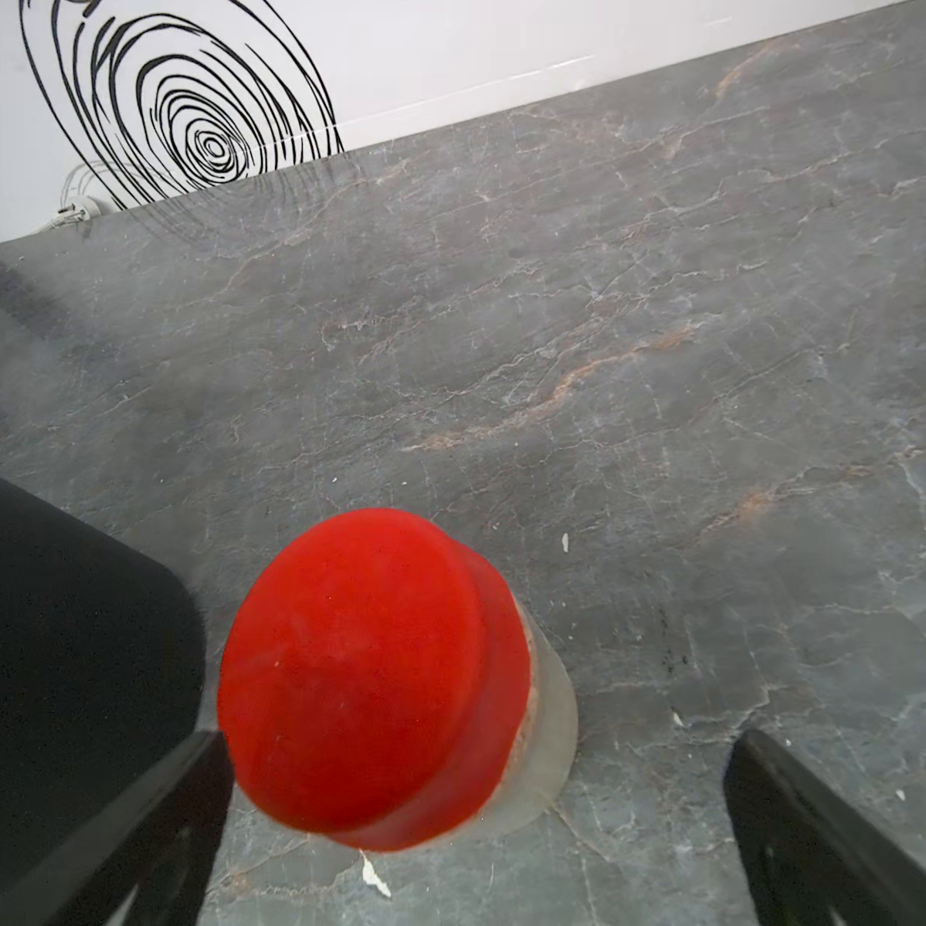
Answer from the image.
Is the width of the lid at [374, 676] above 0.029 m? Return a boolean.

True

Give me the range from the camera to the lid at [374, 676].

4.2 in.

